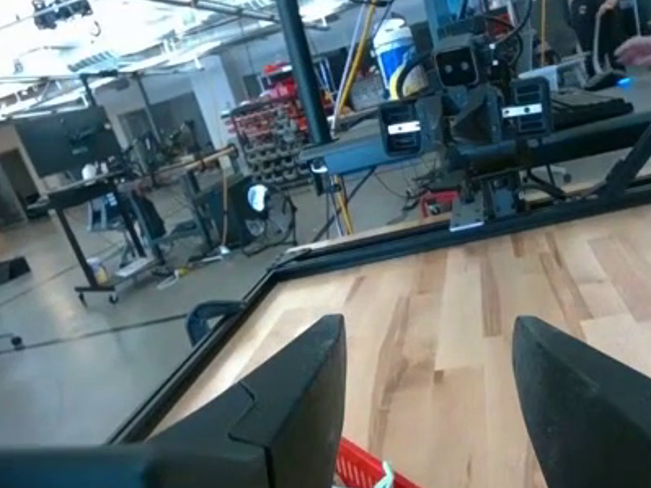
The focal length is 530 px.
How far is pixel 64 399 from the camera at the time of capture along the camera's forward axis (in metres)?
2.376

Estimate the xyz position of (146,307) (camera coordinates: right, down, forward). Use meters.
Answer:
(-0.990, 0.356, 3.073)

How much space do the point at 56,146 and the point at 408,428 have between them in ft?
13.021

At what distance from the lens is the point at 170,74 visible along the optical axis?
14.184ft

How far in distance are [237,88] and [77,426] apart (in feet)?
9.657

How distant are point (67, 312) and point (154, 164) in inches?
53.02

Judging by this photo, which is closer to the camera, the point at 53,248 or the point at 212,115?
the point at 212,115

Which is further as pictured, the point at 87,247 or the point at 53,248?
the point at 53,248

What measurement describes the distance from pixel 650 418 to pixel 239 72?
4519 millimetres

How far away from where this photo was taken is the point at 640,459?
0.194 ft

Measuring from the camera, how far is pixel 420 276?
65.8 cm

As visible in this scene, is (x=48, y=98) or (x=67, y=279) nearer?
(x=67, y=279)

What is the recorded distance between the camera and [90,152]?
3911mm

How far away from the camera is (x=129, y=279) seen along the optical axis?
3599 mm

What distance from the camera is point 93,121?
3917 mm

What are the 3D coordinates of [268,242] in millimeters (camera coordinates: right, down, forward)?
(-370, -11, 3610)

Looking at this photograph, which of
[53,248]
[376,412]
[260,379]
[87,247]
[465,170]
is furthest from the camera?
[53,248]

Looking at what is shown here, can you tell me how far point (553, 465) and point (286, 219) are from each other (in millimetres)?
3735

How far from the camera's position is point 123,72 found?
4.289m

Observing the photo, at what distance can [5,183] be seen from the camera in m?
4.581

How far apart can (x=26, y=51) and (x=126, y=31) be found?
2.575 feet

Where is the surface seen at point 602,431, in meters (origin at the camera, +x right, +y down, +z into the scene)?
(0.037, 0.025, 0.067)

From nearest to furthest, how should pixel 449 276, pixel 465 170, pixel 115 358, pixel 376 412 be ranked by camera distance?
pixel 376 412, pixel 449 276, pixel 465 170, pixel 115 358
